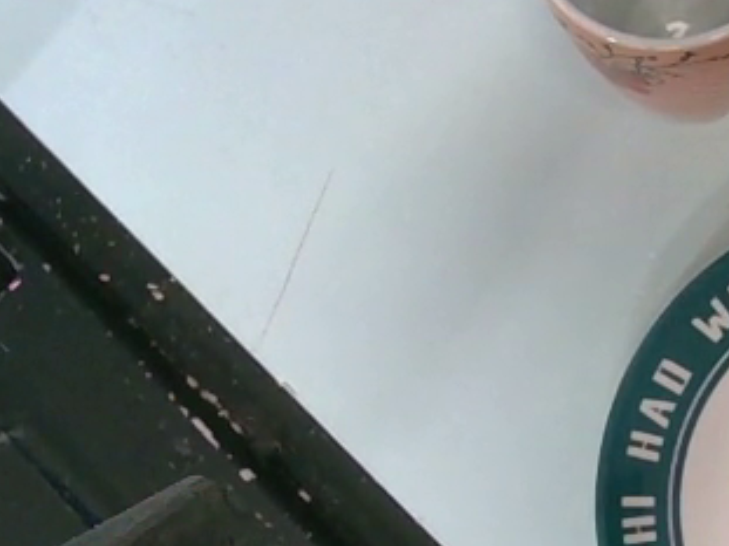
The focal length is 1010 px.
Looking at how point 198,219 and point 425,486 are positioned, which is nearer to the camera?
point 425,486

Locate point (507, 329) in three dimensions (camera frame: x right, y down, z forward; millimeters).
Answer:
(52, 20, 363)

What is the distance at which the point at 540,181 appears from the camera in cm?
36.8

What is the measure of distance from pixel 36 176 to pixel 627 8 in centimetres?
25.7

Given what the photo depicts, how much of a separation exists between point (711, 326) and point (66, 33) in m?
0.296

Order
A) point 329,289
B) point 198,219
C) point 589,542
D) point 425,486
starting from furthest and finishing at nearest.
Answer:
1. point 198,219
2. point 329,289
3. point 425,486
4. point 589,542

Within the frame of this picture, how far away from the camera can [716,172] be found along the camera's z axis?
34.5 centimetres

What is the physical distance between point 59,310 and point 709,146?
26.3 cm

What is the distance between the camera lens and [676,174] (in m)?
0.350

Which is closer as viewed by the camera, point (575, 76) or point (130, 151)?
point (575, 76)

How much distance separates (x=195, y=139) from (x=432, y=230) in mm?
108

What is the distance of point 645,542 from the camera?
1.033 feet

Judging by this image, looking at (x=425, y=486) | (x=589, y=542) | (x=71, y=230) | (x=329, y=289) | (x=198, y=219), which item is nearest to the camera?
(x=589, y=542)

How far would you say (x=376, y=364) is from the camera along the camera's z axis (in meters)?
0.380

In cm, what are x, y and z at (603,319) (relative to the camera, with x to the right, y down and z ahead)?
(8.5, 1.6, 35.1)

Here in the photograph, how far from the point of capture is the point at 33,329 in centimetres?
43.3

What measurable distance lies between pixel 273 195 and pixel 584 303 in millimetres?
131

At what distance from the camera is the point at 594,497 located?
34.1 cm

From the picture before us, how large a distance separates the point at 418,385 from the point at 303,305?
0.184 ft

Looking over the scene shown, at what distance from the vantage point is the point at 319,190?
401 millimetres

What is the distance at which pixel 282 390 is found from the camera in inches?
15.68

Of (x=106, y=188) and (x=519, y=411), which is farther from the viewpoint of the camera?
(x=106, y=188)

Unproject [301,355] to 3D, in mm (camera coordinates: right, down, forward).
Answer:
(-23, 32, 392)
